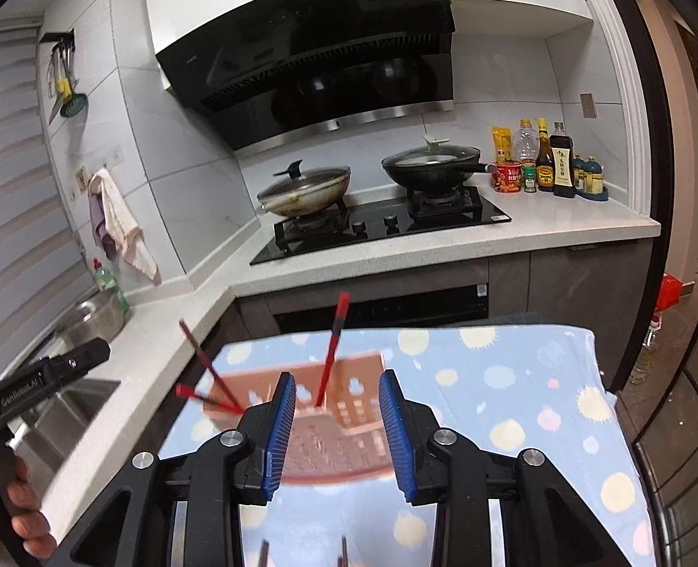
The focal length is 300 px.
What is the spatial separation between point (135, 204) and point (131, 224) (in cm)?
6.0

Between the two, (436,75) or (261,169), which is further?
(261,169)

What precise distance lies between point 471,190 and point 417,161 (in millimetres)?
185

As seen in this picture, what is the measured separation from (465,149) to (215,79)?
817mm

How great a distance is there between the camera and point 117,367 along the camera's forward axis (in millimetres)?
531

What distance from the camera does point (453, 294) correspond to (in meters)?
0.75

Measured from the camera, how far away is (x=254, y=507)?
27.9 centimetres

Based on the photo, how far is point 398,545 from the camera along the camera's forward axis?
8.46 inches

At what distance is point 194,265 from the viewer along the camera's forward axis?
0.84 metres

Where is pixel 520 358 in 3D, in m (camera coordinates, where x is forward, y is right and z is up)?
(0.399, 0.265, -0.110)

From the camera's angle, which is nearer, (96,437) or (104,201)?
(96,437)

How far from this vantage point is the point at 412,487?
6.2 cm

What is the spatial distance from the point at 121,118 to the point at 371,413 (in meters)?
0.94

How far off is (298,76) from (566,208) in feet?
3.18

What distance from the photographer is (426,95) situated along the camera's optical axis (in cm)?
91.8

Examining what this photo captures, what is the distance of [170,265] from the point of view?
78.5 centimetres

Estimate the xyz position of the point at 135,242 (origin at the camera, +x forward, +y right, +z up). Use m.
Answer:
(0.735, -0.635, 0.136)

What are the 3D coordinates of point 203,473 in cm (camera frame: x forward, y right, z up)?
(5.8, -3.6, -4.7)

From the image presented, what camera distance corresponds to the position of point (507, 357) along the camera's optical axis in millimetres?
409

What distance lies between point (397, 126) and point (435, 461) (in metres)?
1.22

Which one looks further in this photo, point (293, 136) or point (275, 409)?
point (293, 136)

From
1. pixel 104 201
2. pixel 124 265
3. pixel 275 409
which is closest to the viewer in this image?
pixel 275 409

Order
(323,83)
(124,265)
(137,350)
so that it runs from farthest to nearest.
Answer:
(323,83) > (124,265) > (137,350)
